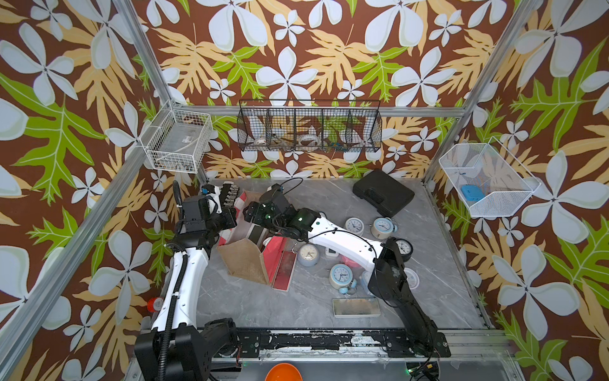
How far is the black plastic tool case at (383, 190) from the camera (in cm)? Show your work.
True size ≈ 17.3 cm
Edges: (373, 204), (393, 177)
Size in the image = √((393 - 373)² + (204 - 177)²) = 34 px
Focal length ≈ 230 px
Distance = focal length × true size / size in the image = 230 × 17.3 / 34 = 117.0 cm
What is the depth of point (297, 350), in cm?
74.8
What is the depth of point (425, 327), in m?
0.64
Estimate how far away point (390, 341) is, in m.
0.76
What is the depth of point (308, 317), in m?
0.81
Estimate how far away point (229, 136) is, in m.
1.06
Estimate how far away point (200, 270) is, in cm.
51.7
